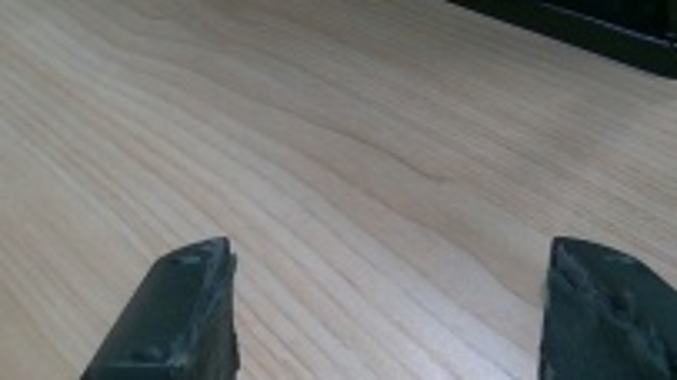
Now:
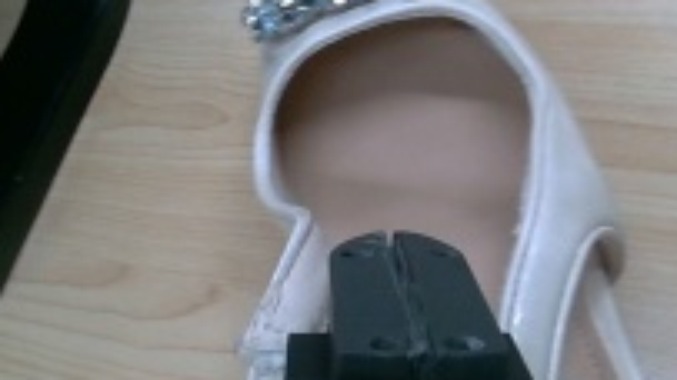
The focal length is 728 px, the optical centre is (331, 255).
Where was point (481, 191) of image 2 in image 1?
out of view
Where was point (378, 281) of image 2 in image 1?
out of view
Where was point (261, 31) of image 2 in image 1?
out of view
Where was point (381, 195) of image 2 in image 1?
out of view
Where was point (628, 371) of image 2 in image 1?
out of view
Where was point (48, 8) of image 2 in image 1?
out of view
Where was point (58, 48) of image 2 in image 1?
out of view
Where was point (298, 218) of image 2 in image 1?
out of view
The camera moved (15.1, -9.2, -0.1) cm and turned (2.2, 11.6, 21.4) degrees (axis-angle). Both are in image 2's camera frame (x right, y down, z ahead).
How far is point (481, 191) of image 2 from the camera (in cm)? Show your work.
Match in image 1: out of view, so can't triangulate
Estimated depth ≈ 17.2 cm
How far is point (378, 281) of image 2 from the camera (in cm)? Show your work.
Match in image 1: out of view, so can't triangulate
Estimated depth ≈ 10.5 cm
